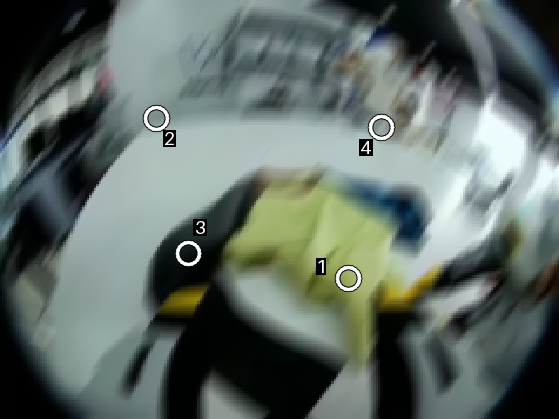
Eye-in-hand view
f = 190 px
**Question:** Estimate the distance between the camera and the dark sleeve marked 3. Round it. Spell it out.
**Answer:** Seventeen centimetres.

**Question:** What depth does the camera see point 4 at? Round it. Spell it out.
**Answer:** One hundred twelve centimetres.

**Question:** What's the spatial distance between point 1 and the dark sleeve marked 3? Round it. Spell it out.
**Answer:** Sixteen centimetres.

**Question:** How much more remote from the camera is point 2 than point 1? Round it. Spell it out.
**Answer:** One hundred sixty-one centimetres.

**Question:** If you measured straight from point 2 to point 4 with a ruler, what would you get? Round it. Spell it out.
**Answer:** Two hundred fifty-two centimetres.

